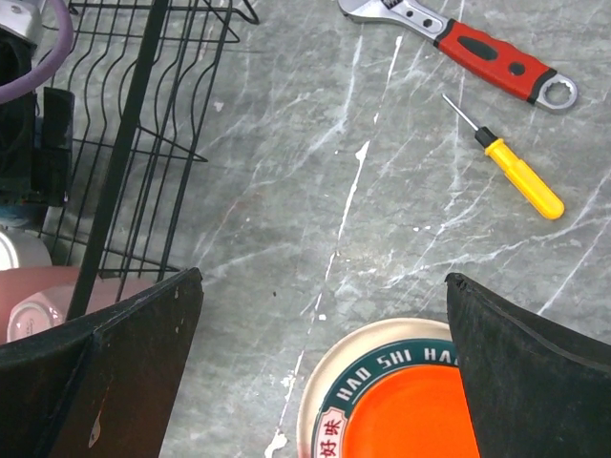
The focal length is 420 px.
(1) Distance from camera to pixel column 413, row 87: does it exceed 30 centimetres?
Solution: Yes.
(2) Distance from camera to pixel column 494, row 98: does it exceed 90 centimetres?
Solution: No.
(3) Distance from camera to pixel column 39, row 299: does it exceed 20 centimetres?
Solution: Yes.
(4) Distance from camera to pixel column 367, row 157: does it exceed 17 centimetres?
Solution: Yes.
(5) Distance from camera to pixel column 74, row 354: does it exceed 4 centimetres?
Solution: Yes.
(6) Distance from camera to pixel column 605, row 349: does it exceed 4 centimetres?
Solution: Yes.
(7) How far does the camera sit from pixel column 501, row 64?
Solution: 35.0 centimetres.
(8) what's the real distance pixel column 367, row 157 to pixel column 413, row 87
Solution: 8.1 centimetres.
